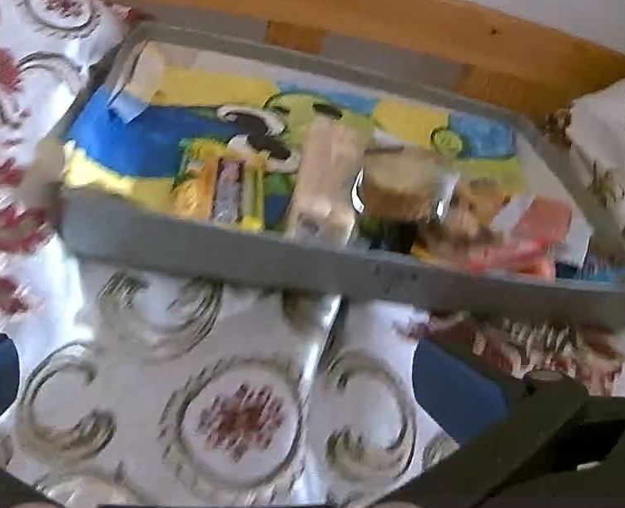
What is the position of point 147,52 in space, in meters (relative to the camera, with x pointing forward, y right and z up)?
(0.450, -0.126, 0.156)

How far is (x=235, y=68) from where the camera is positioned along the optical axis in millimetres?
481

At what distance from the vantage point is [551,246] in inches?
13.83

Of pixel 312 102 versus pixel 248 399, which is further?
pixel 312 102

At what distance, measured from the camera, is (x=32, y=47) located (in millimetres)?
320

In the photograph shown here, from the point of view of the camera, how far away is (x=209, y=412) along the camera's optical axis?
0.252m

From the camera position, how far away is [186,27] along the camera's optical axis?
468 mm

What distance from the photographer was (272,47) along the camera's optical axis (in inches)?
19.11

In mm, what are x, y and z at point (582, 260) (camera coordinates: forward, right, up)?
(351, 165, -7)

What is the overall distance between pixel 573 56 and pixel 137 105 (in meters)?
0.417

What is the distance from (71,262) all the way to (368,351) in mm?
153

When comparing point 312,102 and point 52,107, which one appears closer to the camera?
point 52,107

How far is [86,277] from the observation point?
0.294 m

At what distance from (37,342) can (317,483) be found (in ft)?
0.454

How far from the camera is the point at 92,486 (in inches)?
8.37

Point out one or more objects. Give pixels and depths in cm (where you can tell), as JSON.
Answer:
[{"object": "clear-wrapped snack", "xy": [324, 186]}, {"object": "grey tray", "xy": [295, 271], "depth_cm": 30.8}, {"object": "yellow packet", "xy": [220, 186], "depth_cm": 34.4}, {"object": "round brown cake", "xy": [395, 181], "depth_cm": 32.6}]

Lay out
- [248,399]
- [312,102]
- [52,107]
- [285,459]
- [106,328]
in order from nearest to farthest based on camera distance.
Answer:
[285,459] → [248,399] → [106,328] → [52,107] → [312,102]

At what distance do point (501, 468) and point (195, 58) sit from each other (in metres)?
0.454
